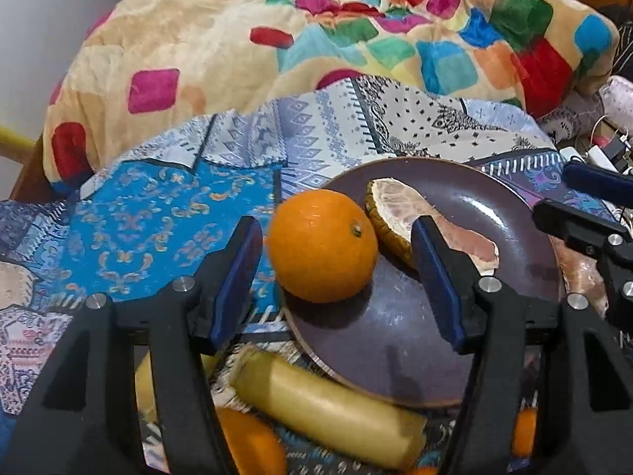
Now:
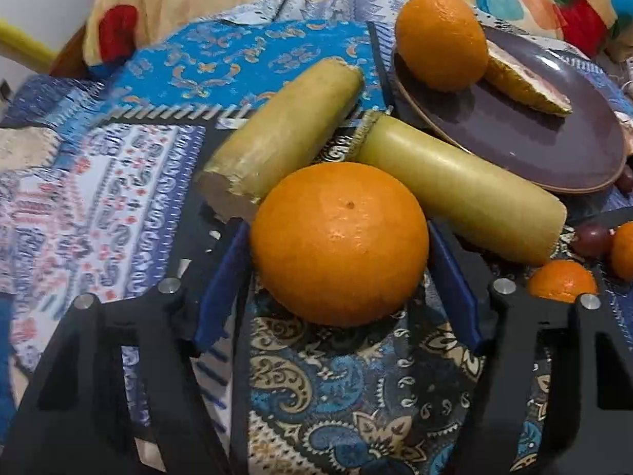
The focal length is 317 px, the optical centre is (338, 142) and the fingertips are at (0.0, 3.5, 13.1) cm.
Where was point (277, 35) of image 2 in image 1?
[183, 212]
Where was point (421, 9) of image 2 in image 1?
[288, 218]
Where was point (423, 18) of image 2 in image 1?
[290, 231]
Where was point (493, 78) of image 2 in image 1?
[398, 258]
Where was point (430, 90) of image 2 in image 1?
[315, 304]
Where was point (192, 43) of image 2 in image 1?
[112, 219]
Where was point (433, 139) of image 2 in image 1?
[304, 373]
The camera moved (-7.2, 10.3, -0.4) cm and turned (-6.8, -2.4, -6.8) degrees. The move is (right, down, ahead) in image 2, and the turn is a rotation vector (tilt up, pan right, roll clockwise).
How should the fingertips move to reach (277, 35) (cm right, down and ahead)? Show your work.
Match in image 1: (183, 212)
Lens distortion: too large to triangulate
Depth ≈ 24.7 cm
Right of the camera ≈ -5.0 cm
Down from the camera ≈ -8.9 cm
Offset = (right, down, depth) - fingertips = (-5.0, -8.9, 24.7) - (0.0, 3.5, 13.1) = (-5.0, -12.4, 11.6) cm
Would closing now pinch that exact spot? no
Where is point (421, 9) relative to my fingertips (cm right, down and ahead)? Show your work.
Match in image 1: (288, 218)
Lens distortion: too large to triangulate
Depth ≈ 17.2 cm
Right of the camera ≈ 5.0 cm
Down from the camera ≈ -7.9 cm
Offset = (right, down, depth) - fingertips = (5.0, -7.9, 17.2) - (0.0, 3.5, 13.1) = (5.0, -11.4, 4.1) cm
Would closing now pinch that exact spot? no
